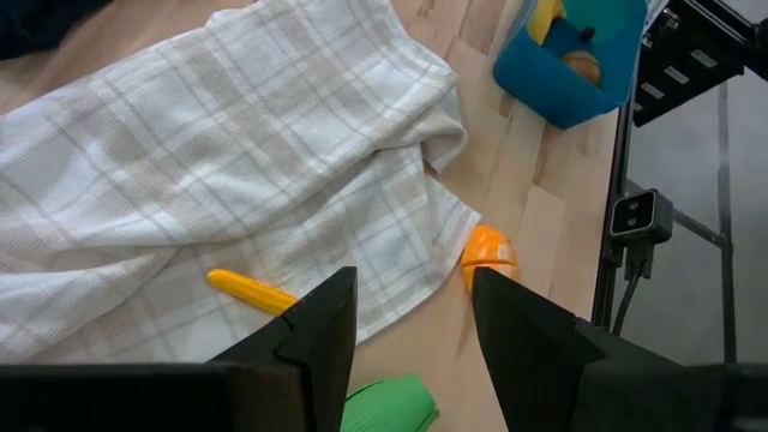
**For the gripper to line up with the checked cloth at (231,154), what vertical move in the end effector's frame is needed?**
up 0.2 inches

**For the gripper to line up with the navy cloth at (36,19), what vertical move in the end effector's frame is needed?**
up 3.6 inches

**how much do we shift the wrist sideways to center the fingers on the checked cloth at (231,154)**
left 4.7 inches

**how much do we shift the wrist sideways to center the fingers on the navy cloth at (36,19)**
left 9.4 inches

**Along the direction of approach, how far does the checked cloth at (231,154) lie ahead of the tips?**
roughly 6.8 inches

